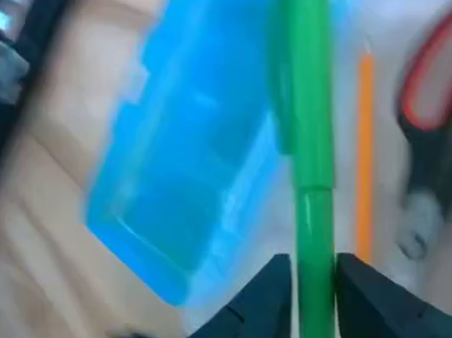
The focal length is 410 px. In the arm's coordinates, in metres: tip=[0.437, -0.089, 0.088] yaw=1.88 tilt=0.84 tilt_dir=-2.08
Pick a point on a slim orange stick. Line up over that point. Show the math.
Slim orange stick: pixel (366, 132)
Going straight down, the gripper lands at: (322, 277)
Offset right in the picture ≈ -0.026 m, ignoring height (the point only appears right of the landing spot because of the viewpoint)
Offset up in the picture ≈ 0.077 m
Picture right, in the arm's axes = (cos(yaw), sin(yaw)) = (cos(1.88), sin(1.88)) = (-0.304, 0.953)
Picture up, in the arm's axes = (-sin(yaw), cos(yaw)) = (-0.953, -0.304)
Move = offset right × picture right + offset up × picture up = -0.026 × (-0.304, 0.953) + 0.077 × (-0.953, -0.304) = (-0.065, -0.048) m
Goal = tip + move = (0.437, -0.089) + (-0.065, -0.048) = (0.372, -0.137) m
Distance to move = √((-0.065)² + (-0.048)²) = 0.081 m
Lined up before moving (within 0.02 m)? 0.081 ≥ 0.02, so no
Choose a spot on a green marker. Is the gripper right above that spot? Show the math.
Green marker: pixel (307, 146)
Going straight down, the gripper lands at: (322, 277)
Offset right in the picture ≈ 0.007 m, ignoring height (the point only appears left of the landing spot because of the viewpoint)
Offset up in the picture ≈ 0.030 m
Picture right, in the arm's axes = (cos(yaw), sin(yaw)) = (cos(1.88), sin(1.88)) = (-0.304, 0.953)
Picture up, in the arm's axes = (-sin(yaw), cos(yaw)) = (-0.953, -0.304)
Move = offset right × picture right + offset up × picture up = 0.007 × (-0.304, 0.953) + 0.030 × (-0.953, -0.304) = (-0.031, -0.002) m
Goal = tip + move = (0.437, -0.089) + (-0.031, -0.002) = (0.406, -0.091) m
Distance to move = √((-0.031)² + (-0.002)²) = 0.031 m
Lined up (within 0.02 m)? 0.031 ≥ 0.02, so no
